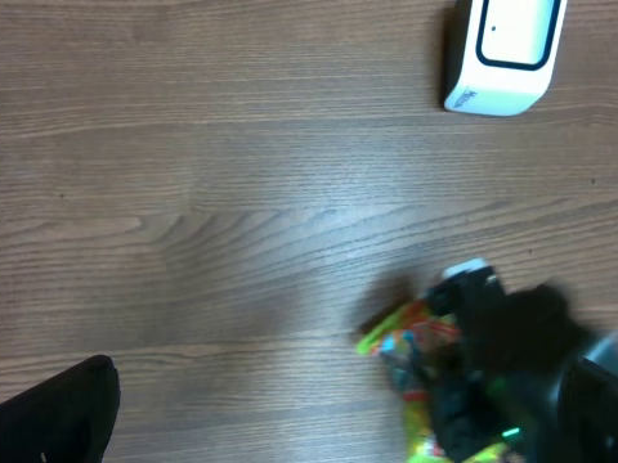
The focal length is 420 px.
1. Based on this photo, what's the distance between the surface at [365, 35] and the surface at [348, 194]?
The distance is about 170mm.
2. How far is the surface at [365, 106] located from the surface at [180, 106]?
They're about 184mm apart.
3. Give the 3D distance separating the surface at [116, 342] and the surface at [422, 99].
Looks like 387mm.
